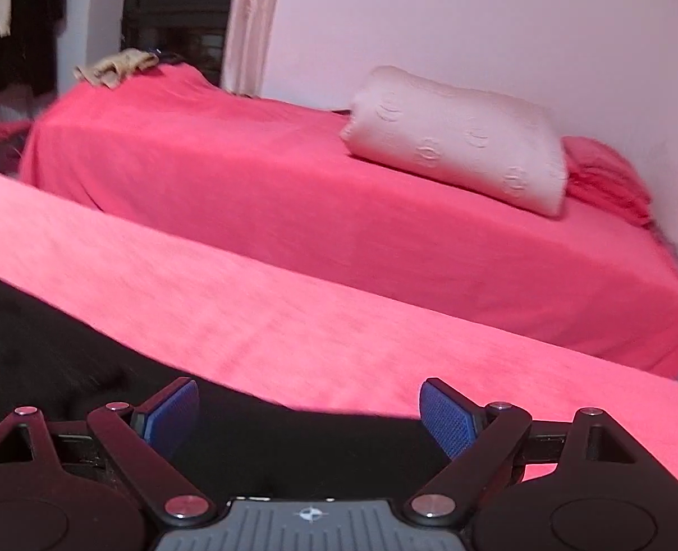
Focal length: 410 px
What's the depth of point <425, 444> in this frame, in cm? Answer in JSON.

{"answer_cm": 24.7}

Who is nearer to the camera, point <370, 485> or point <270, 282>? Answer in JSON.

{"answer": "point <370, 485>"}

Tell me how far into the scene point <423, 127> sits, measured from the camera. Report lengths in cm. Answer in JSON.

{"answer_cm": 78.7}

